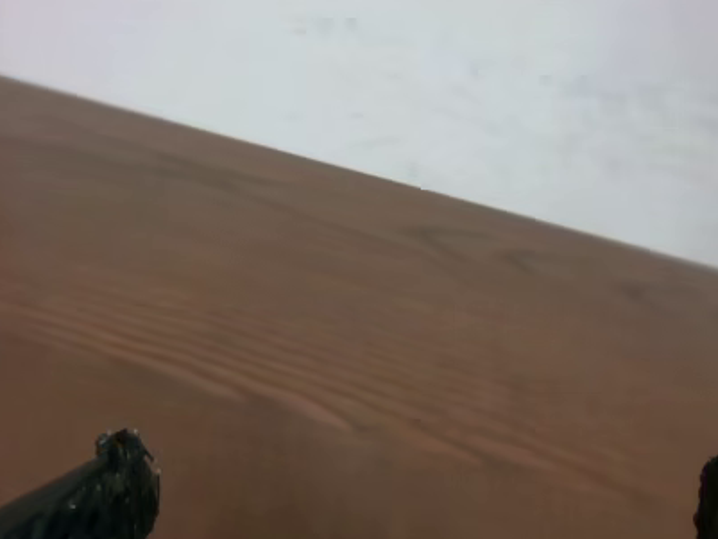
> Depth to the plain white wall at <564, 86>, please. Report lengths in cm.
54 centimeters
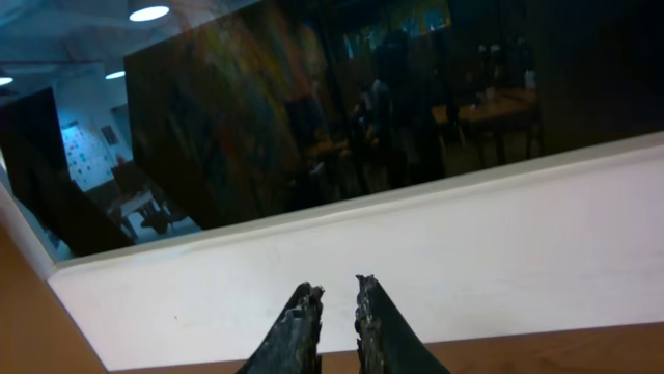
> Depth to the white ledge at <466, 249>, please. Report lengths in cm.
69 centimeters
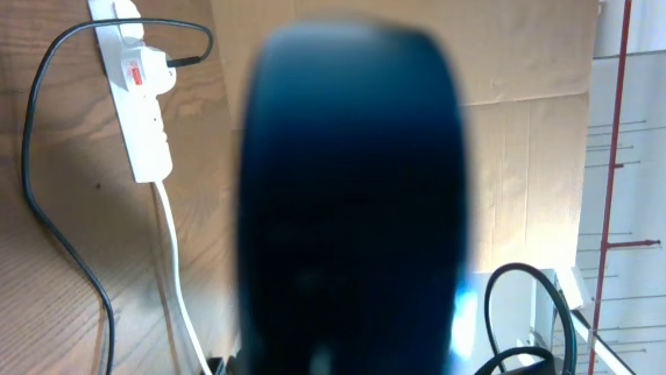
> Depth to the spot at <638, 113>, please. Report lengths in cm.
334 centimeters
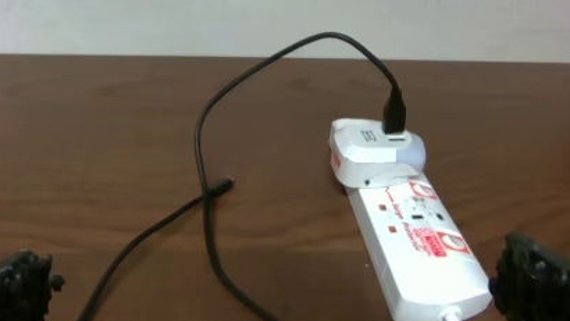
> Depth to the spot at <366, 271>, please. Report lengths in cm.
32 centimeters
